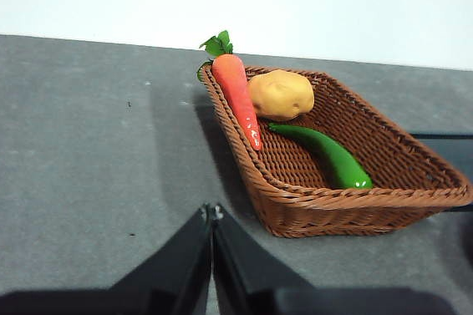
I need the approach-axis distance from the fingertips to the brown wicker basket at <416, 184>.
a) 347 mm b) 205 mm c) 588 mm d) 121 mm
b) 205 mm
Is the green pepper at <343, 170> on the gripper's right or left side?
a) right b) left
a) right
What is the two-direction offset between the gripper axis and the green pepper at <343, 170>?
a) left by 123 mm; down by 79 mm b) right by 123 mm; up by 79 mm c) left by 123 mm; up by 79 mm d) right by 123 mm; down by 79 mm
d) right by 123 mm; down by 79 mm
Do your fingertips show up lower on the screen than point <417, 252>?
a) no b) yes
a) no
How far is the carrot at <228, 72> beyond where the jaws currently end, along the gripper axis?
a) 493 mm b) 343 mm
b) 343 mm
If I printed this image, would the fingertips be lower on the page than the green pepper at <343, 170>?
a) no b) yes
b) yes
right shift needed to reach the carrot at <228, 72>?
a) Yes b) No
a) Yes
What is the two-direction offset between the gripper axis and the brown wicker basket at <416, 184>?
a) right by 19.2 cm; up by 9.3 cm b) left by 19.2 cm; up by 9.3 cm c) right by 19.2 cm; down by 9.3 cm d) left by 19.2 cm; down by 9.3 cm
c) right by 19.2 cm; down by 9.3 cm
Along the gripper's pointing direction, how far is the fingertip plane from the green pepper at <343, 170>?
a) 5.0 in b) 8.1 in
b) 8.1 in
